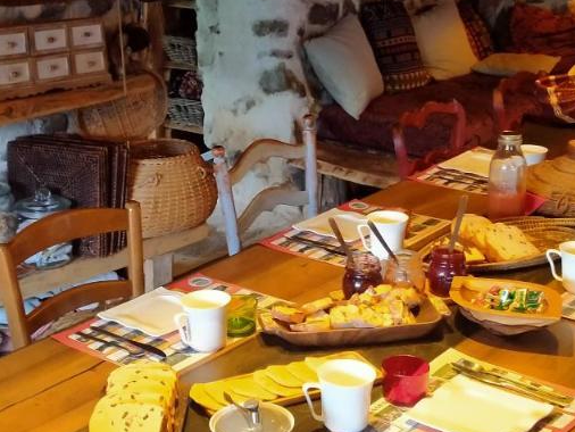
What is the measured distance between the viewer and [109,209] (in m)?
2.53

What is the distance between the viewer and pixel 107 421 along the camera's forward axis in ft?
5.73

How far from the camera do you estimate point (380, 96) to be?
501 centimetres

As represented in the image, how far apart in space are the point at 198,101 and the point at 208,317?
3831mm

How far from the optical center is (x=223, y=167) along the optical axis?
115 inches

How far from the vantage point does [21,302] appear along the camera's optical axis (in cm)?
233

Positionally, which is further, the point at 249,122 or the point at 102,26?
the point at 249,122

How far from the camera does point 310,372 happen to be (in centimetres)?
196

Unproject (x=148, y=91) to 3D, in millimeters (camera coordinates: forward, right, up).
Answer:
(3860, -510, 456)

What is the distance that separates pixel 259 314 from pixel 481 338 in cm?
45

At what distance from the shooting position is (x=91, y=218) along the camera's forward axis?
253 cm

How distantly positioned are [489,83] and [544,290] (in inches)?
127

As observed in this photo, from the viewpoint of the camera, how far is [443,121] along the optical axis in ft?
15.3

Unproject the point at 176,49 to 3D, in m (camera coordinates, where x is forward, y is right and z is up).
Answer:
(5.80, -0.61, 0.92)

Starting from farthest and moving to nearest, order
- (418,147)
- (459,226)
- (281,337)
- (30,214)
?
(418,147) > (30,214) > (459,226) > (281,337)

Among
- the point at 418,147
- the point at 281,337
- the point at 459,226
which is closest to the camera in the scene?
the point at 281,337

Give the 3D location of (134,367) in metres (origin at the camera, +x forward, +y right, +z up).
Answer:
(1.88, -0.27, -0.26)

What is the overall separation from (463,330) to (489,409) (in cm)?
35

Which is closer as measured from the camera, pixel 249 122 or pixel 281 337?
pixel 281 337

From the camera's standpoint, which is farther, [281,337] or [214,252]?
[214,252]

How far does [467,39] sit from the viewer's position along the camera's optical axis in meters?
5.52

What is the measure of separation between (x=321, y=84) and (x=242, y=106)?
393mm

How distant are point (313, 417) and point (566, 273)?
798 millimetres
